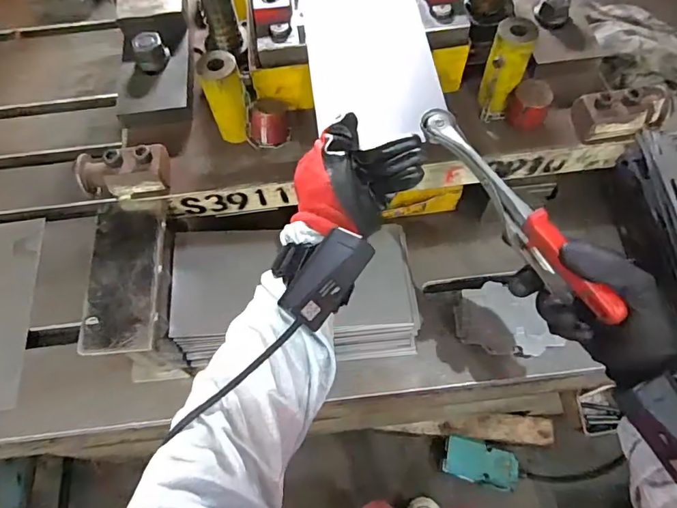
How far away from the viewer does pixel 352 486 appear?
4.188 ft

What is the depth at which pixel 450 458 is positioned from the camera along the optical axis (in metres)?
1.252

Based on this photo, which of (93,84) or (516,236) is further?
(93,84)

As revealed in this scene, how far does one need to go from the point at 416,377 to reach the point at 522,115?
0.316 meters

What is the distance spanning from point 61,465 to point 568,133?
150.2cm

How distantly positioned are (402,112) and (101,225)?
0.329 meters

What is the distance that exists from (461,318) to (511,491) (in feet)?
3.148

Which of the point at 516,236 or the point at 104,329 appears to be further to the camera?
the point at 104,329

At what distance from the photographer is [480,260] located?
0.591 metres

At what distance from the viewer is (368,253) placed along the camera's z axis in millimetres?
322

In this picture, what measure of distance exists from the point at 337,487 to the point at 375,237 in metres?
0.960

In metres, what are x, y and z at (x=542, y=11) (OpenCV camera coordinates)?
(0.244, -0.289, 0.565)

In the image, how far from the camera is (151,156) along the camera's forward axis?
0.487 meters

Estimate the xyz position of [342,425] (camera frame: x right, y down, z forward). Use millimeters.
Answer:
(10, 467, 1286)

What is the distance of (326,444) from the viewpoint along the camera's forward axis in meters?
1.272

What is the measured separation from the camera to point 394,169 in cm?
40.2

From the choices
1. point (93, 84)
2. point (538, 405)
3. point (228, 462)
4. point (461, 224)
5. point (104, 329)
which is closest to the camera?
point (228, 462)

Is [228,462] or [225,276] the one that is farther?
[225,276]

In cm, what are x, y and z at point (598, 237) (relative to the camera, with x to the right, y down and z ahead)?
(35.1, -2.3, 63.7)

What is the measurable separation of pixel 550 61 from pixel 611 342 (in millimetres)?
366

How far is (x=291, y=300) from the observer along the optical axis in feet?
1.019

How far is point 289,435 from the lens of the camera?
13.18 inches

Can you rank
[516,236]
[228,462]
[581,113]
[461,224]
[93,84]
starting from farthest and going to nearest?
[93,84] > [461,224] > [581,113] > [516,236] > [228,462]
